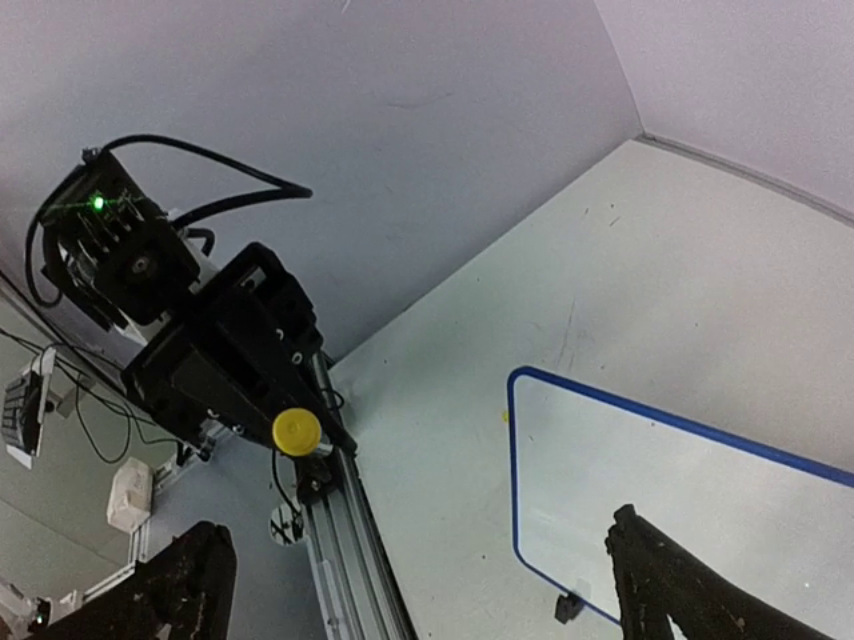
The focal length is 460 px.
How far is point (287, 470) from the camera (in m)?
0.657
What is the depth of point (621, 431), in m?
0.249
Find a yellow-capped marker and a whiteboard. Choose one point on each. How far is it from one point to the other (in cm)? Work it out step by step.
Yellow-capped marker: at (298, 432), depth ≈ 17.1 cm
Whiteboard: at (763, 512), depth ≈ 18.2 cm
Gap across the image ≈ 23.8 cm
Depth gap = 18.2 − 17.1 = 1.1 cm
Straight-line distance = √(gap across the image² + depth gap²) = √(23.8² + 1.1²) = 23.8 cm
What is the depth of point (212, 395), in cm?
17.9
